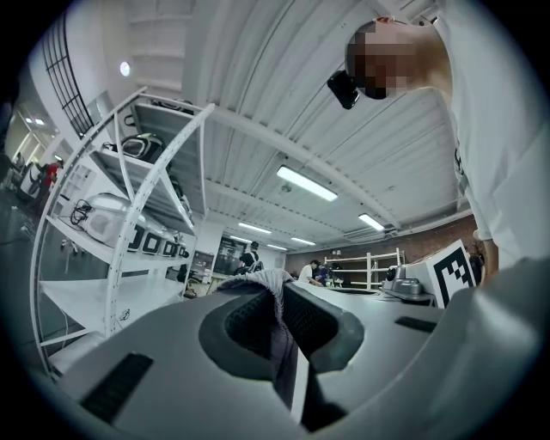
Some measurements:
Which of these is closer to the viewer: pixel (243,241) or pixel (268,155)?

Looking at pixel (243,241) and pixel (268,155), what sits nearer the lens is pixel (268,155).

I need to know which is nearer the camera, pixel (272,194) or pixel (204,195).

Comparing how far pixel (272,194) and pixel (204,195) are from the camera, the nearer is pixel (204,195).

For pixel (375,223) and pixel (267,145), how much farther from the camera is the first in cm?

The depth of pixel (375,223) exceeds that of pixel (267,145) by 96 centimetres.

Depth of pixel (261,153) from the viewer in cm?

The estimated depth of pixel (261,153) from the camera is 206 centimetres.

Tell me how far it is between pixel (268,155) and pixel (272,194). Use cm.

The segment joining pixel (268,155) and pixel (272,194) has a length of 121 centimetres.

